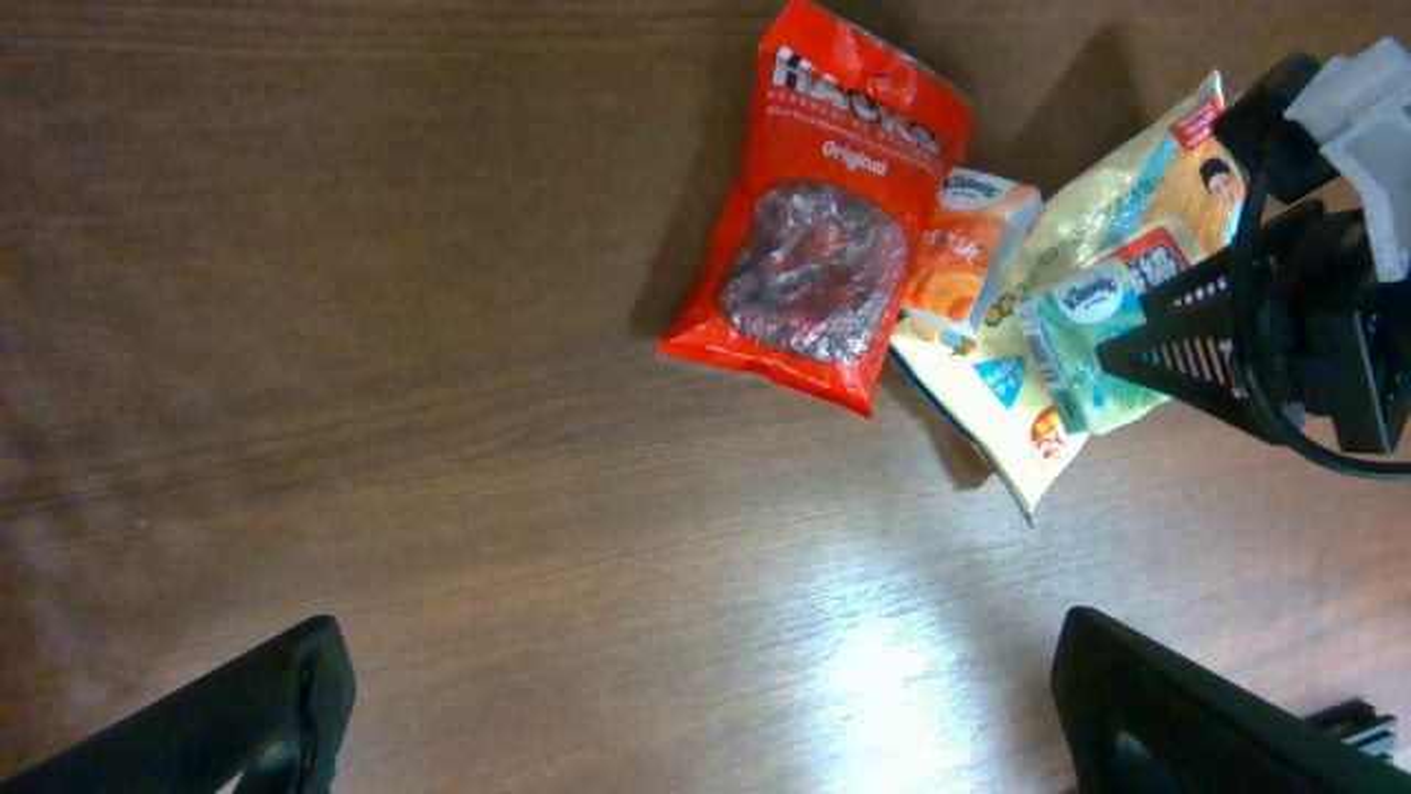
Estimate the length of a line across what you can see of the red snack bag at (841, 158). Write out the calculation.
Actual size ≈ 15.5 cm
Endpoints: (770, 375), (880, 42)
Apparent size = √((880 − 770)² + (375 − 42)²) = 351 px
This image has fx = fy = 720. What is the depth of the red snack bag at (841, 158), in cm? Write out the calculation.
Distance = focal length × actual size / apparent size = 720 × 15.5 / 351 = 31.8 cm
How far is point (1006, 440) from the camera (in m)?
0.374
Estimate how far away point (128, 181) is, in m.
0.268
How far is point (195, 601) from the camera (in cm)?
29.8
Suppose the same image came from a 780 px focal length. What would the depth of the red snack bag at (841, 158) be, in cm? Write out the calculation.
Distance = focal length × actual size / apparent size = 780 × 15.5 / 351 = 34.4 cm
